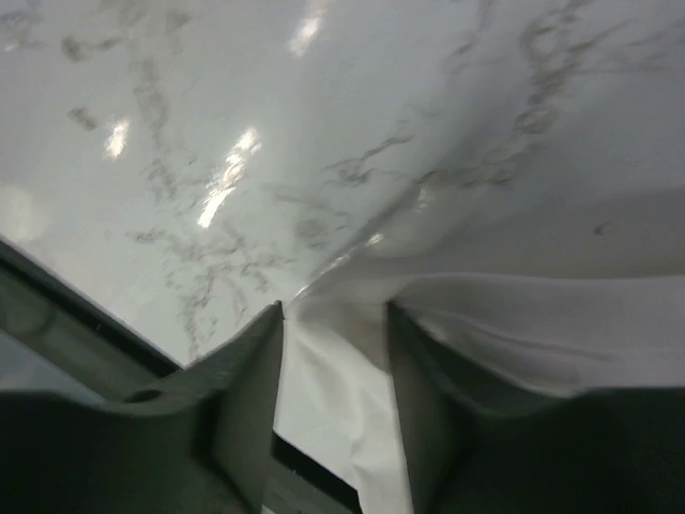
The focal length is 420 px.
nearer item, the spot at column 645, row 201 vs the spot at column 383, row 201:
spot at column 645, row 201
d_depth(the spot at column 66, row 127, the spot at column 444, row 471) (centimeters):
6.2
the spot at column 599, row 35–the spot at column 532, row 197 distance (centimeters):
3.8
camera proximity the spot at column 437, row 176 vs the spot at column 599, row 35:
spot at column 599, row 35
